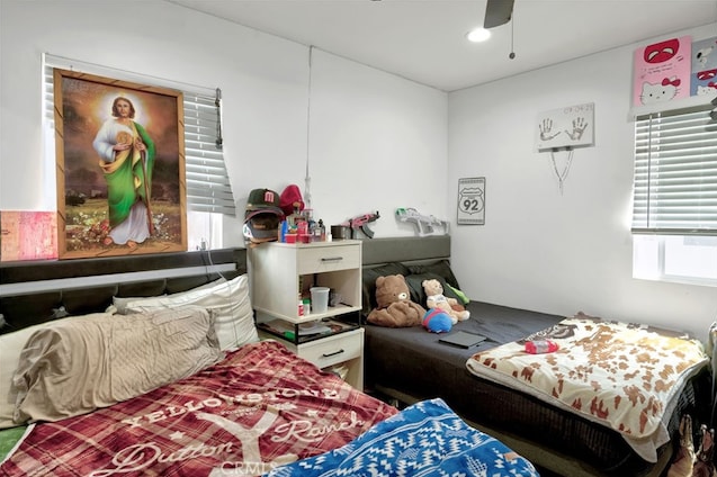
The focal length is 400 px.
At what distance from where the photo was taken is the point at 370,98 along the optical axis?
328 cm

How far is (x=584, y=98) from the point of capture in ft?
9.97

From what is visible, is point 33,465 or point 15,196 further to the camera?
point 15,196

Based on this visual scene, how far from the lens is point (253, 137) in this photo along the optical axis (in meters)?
2.59

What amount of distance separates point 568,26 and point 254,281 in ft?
8.44

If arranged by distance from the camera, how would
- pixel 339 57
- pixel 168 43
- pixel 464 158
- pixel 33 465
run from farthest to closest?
pixel 464 158, pixel 339 57, pixel 168 43, pixel 33 465

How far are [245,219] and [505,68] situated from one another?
2.42 meters

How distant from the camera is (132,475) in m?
1.16

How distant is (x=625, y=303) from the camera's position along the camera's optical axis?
2894mm

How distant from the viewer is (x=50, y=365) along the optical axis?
4.85 feet

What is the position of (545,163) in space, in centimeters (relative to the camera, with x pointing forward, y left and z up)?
(328, -152, 61)

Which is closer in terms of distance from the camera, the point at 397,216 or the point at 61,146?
the point at 61,146

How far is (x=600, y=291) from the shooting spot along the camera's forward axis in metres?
3.01

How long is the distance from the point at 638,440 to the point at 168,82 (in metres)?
2.82

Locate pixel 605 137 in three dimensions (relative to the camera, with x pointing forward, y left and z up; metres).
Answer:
(2.95, -1.81, 0.74)

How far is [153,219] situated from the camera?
219 cm

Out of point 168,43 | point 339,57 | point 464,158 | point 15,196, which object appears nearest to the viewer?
point 15,196

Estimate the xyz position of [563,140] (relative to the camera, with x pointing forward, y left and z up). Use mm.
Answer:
(3152, -1603, 771)

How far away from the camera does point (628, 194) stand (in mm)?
2863

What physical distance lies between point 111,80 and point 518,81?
2991 mm

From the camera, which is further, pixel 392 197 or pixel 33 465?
pixel 392 197

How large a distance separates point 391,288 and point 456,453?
1.78 m

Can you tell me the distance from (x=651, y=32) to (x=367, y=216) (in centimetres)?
225
